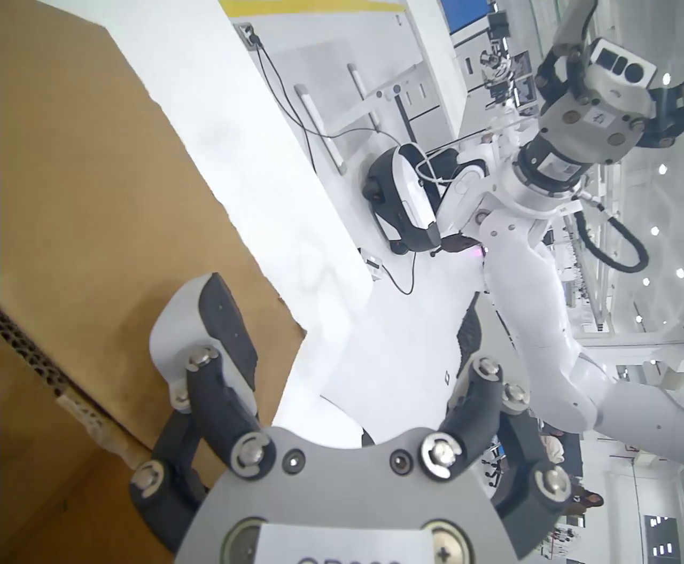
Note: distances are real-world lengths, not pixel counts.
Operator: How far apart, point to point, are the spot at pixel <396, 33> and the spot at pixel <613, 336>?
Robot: 6.83 metres
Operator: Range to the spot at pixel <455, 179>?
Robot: 1.51 metres
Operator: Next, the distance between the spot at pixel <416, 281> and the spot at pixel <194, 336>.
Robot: 2.31 metres
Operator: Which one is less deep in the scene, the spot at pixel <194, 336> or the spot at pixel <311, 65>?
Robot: the spot at pixel <194, 336>
